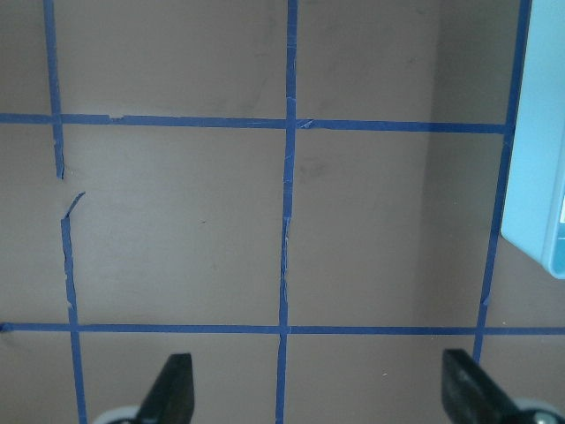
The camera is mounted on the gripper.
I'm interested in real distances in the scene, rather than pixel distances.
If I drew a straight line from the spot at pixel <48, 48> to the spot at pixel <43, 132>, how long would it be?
3.4 inches.
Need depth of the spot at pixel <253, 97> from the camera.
17.0 inches.
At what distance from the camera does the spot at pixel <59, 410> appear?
20.0 inches.
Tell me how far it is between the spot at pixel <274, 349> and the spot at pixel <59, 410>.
11.0 inches.
